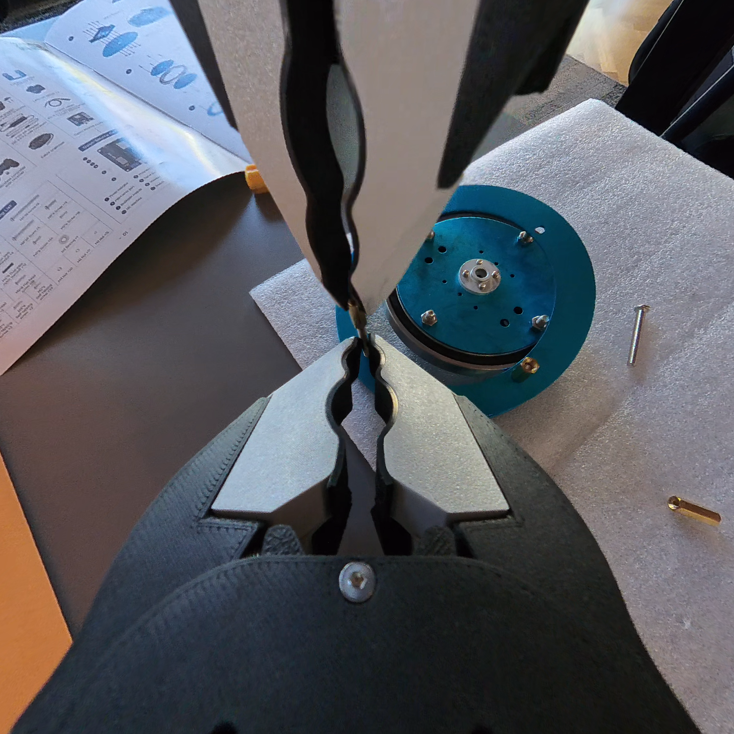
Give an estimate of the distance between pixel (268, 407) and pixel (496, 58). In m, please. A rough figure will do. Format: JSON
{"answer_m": 0.09}
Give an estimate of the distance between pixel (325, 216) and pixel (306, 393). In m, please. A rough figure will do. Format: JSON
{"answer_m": 0.06}
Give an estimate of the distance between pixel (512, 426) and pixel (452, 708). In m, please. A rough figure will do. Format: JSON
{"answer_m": 0.13}
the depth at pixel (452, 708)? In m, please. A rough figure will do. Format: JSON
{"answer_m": 0.04}
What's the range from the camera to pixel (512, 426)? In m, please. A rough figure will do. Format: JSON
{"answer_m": 0.15}
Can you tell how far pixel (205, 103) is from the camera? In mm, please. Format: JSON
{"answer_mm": 253}
